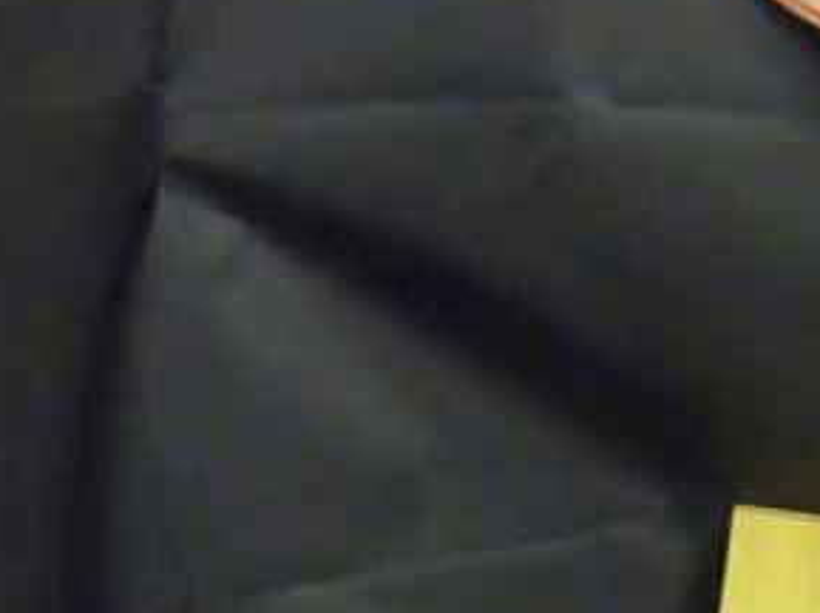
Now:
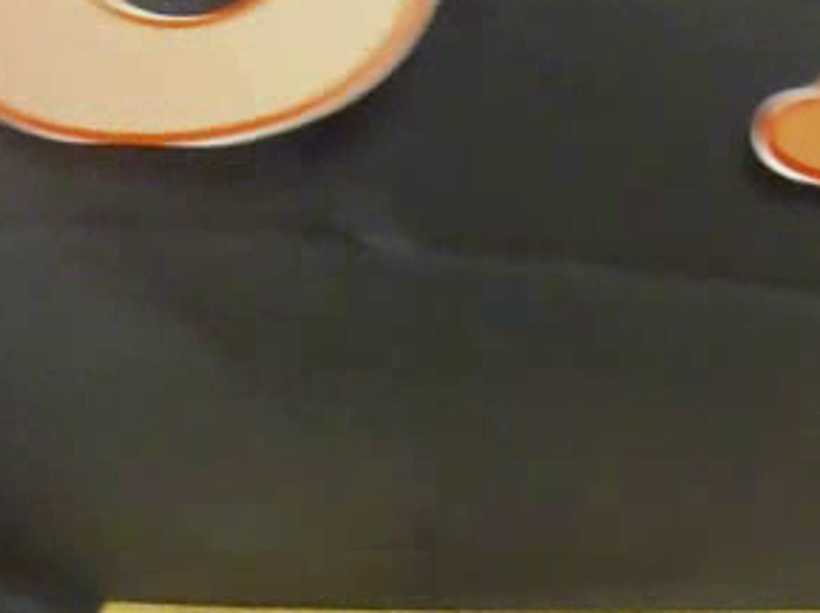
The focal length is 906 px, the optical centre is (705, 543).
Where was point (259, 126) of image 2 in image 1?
out of view
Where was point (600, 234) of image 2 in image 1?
out of view
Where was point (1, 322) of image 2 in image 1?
[787, 193]
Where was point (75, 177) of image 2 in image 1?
out of view
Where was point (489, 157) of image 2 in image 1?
out of view
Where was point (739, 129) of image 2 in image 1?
out of view
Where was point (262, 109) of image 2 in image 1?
out of view
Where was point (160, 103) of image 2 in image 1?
out of view
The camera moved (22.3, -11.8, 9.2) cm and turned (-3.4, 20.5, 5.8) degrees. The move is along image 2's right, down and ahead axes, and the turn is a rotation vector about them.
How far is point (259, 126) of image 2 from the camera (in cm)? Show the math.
In image 1: out of view, so can't triangulate
Depth: about 33.8 cm
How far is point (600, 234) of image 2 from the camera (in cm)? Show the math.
In image 1: out of view, so can't triangulate
Depth: about 44.3 cm
